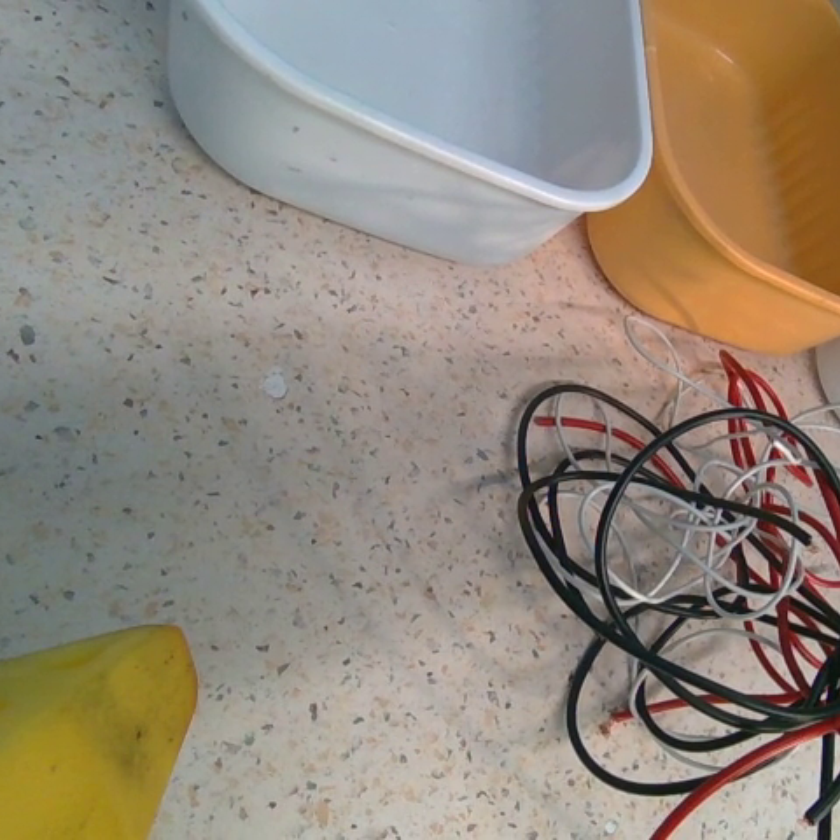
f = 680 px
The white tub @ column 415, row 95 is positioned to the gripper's left.
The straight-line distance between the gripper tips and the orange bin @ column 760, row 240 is 34.2 cm.
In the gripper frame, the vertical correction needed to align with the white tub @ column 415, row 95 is 6.5 cm up.
